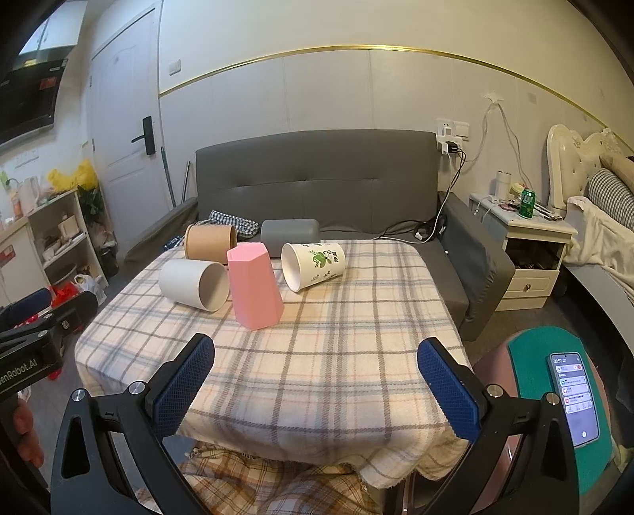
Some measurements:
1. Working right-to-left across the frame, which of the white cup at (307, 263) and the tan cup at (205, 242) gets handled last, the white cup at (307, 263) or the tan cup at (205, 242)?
The tan cup
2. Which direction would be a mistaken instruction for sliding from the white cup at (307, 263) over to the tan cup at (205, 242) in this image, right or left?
Right
